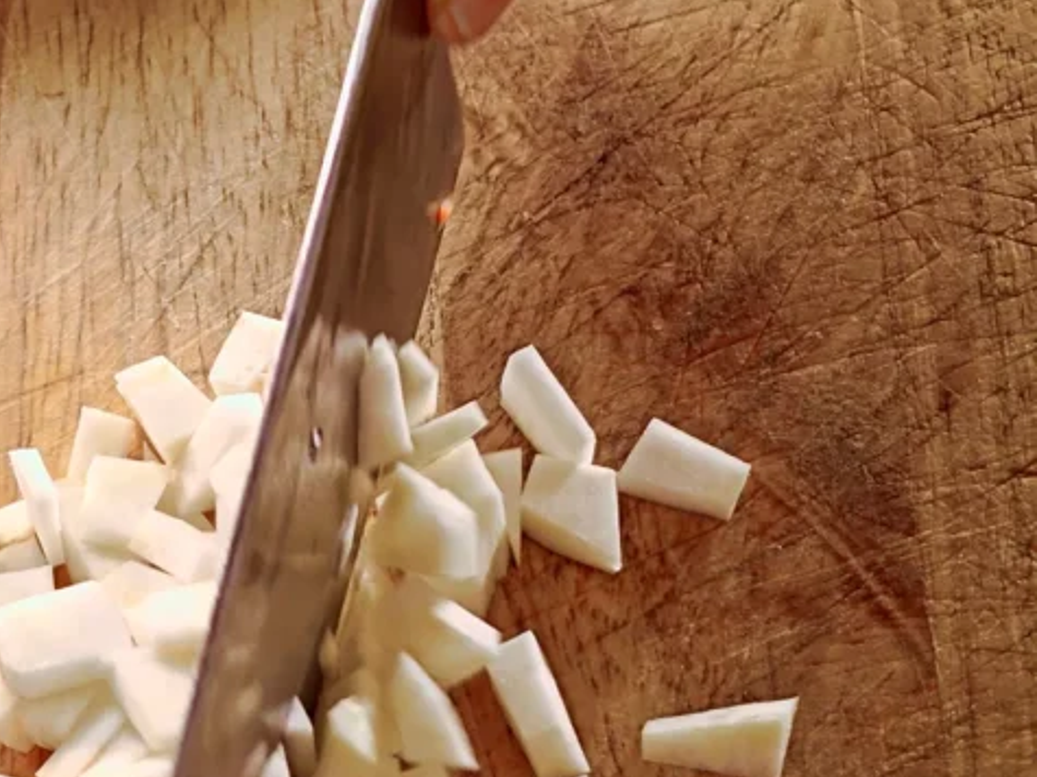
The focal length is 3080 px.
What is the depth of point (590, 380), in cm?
38.7
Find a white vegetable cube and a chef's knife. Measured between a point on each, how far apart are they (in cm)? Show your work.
White vegetable cube: at (728, 740), depth ≈ 36.1 cm
Chef's knife: at (319, 417), depth ≈ 33.9 cm
Offset across the image ≈ 6.2 cm
Depth offset = 36.1 - 33.9 = 2.2 cm
Total distance = √(offset across the image² + depth offset²) = √(6.2² + 2.2²) = 6.6 cm
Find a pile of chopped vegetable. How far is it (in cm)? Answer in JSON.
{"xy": [389, 655], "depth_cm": 36.2}
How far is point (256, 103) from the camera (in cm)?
40.2
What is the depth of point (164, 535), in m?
0.372
